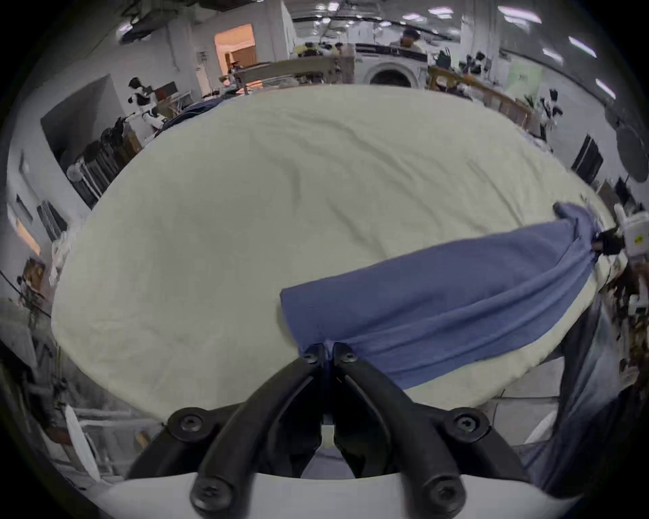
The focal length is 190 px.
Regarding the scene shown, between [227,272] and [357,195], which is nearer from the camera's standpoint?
[227,272]

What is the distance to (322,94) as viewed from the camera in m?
0.494

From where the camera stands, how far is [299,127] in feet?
1.004

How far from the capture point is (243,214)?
186mm

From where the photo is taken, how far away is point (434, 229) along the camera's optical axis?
7.19 inches

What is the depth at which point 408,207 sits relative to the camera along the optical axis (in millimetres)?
195

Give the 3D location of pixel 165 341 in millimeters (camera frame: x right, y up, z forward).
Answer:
(-158, -80, 136)

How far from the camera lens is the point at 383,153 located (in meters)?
0.248

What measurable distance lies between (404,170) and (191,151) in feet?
1.351

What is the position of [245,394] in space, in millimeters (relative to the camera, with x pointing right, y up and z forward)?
(-63, -108, 121)

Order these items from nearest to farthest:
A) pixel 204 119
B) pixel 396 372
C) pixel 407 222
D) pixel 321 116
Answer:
1. pixel 396 372
2. pixel 407 222
3. pixel 321 116
4. pixel 204 119

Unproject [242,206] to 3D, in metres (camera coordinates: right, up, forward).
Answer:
(-0.090, 0.059, 0.193)

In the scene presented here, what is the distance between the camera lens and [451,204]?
0.652ft

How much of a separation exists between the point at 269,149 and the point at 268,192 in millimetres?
114

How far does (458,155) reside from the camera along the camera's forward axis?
0.854 feet

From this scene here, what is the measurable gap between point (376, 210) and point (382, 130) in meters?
0.222

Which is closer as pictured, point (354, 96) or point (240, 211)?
point (240, 211)

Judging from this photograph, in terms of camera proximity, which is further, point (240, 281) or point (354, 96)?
point (354, 96)

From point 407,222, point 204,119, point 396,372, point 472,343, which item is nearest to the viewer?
point 396,372

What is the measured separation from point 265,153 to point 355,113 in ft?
0.852

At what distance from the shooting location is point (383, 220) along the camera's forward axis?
18.5cm

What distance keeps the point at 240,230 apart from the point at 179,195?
14.5 centimetres
